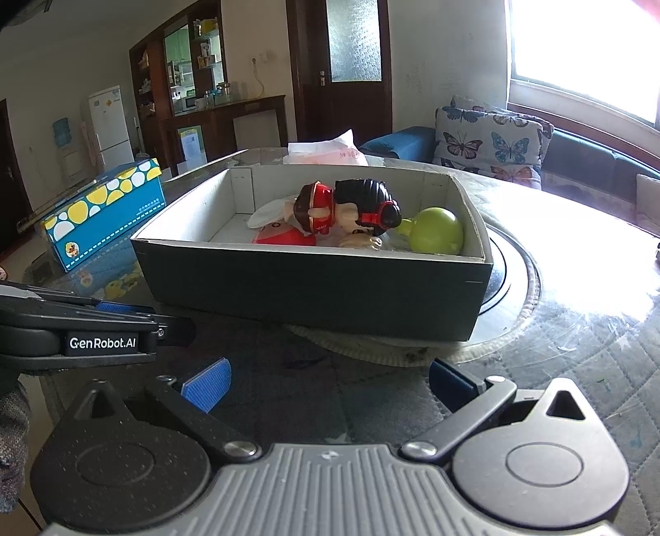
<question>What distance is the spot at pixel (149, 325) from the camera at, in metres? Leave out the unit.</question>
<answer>0.12</answer>
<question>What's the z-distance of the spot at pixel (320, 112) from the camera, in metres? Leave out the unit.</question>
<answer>2.30</answer>
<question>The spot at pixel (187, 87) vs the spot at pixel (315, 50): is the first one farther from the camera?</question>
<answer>yes</answer>
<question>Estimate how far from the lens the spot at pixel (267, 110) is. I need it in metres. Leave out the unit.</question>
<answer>2.28</answer>
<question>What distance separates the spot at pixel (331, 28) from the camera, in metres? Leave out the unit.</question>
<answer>1.87</answer>
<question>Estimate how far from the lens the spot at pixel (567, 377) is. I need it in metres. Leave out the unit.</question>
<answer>0.17</answer>
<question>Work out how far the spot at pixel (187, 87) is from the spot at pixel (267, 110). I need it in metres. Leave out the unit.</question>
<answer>2.14</answer>
